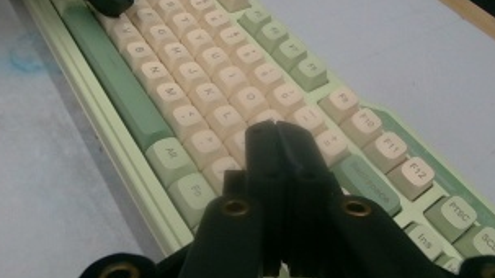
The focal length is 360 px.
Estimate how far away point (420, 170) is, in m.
0.182
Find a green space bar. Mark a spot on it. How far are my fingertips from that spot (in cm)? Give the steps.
Where the fingertips would meet: at (274, 162), depth ≈ 11.2 cm
Green space bar: at (146, 125), depth ≈ 18.0 cm
Ahead = object depth - fingertip depth = 18.0 - 11.2 = 6.8 cm
Right of the fingertips ≈ -5.9 cm
Down from the fingertips ≈ -1.5 cm
Distance = sqrt(ahead^2 + right^2 + down^2) = sqrt(6.8^2 + (-5.9)^2 + (-1.5)^2) = 9.1 cm
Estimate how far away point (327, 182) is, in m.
0.082
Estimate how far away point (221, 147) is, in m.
0.179
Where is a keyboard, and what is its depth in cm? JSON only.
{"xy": [185, 71], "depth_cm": 20.5}
